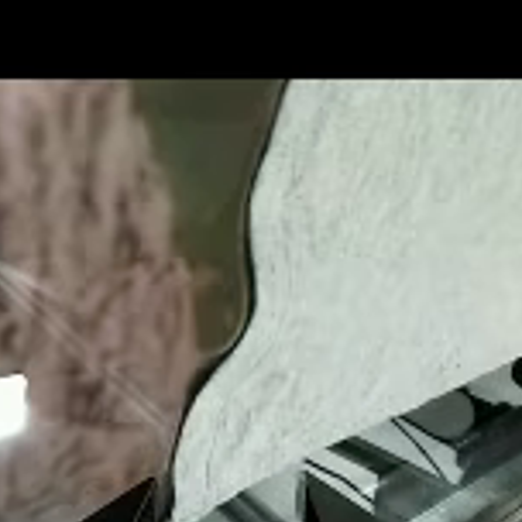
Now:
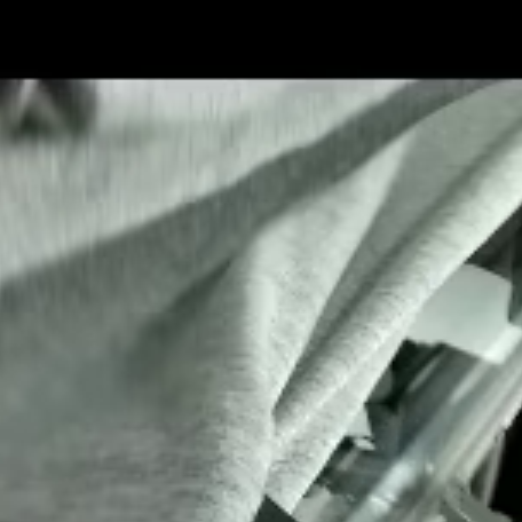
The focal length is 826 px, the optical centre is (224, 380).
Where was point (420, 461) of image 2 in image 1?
[511, 487]
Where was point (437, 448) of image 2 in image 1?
out of view
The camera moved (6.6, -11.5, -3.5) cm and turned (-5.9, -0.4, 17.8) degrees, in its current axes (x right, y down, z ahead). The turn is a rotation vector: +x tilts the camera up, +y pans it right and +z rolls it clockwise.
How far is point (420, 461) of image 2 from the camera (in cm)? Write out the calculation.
Match in image 1: (511, 487)
Lens distortion: small
With the camera's turn undone = (511, 487) rotated by (5.9, 0.4, -17.8) degrees = (523, 309)
Disparity in y = 309 - 461 = -152 px
Pixels from centre = 309 - 380 = -71 px
Depth = (focal length * move down - pixels from centre * move ahead) / disparity = (826 * (-11.5) - (-71) * (-3.5)) / (-152) = (-9499 - 248.5) / (-152) = -9747.5 / (-152) = 64.1 cm
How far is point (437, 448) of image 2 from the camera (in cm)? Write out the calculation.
Match in image 1: out of view, so can't triangulate
Depth ≈ 66.5 cm
